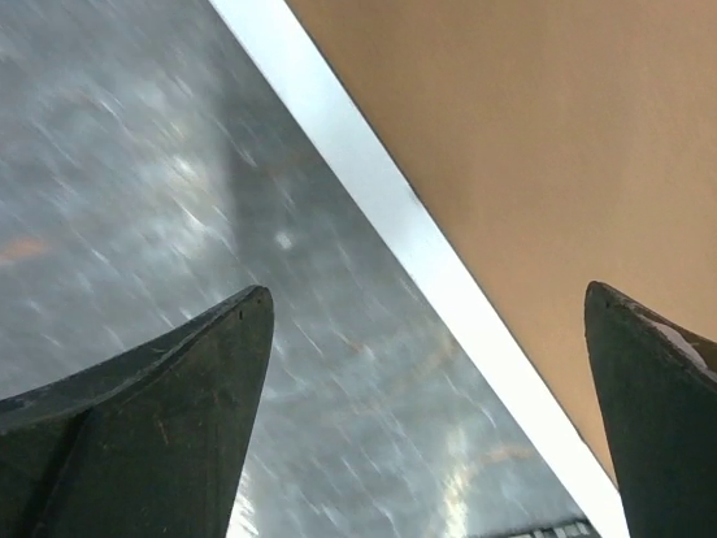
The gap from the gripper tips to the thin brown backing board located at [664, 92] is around 142 mm.
